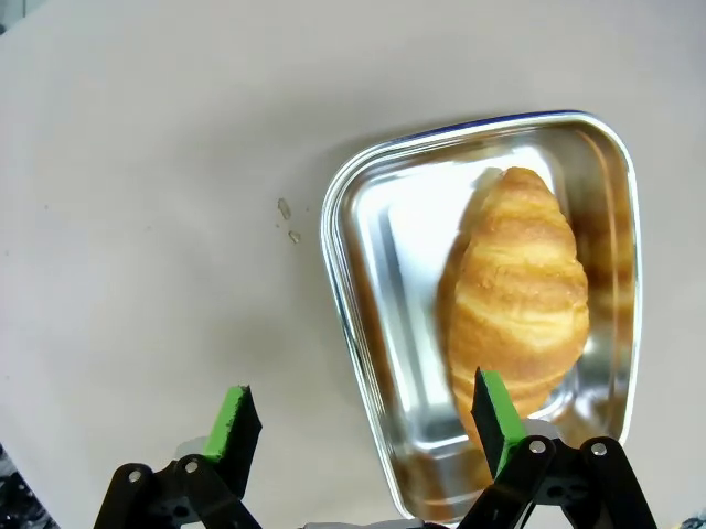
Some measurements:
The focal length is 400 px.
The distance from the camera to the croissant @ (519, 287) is 159 millimetres.
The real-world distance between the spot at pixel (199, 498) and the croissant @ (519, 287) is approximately 141 millimetres.
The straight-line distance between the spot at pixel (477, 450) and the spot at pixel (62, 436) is 291 millimetres.
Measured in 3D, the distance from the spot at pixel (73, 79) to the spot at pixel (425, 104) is 189 millimetres.
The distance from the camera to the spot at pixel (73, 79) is 163 millimetres.
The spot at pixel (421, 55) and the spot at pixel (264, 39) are 75 millimetres apart.
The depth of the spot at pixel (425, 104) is 174 millimetres.
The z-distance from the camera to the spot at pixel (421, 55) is 167 millimetres.
